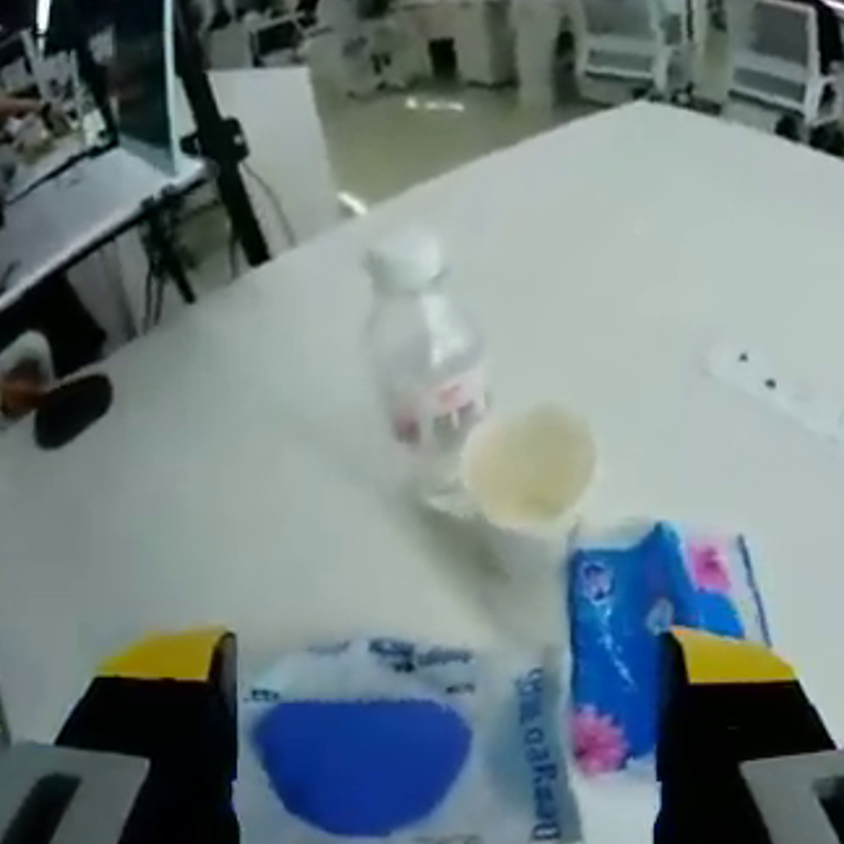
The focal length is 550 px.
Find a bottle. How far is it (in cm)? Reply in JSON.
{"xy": [423, 339], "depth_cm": 25.1}
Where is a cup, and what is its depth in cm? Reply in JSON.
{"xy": [527, 464], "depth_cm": 26.1}
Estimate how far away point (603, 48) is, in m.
2.37
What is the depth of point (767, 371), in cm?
37.7
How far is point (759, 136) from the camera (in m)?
0.73
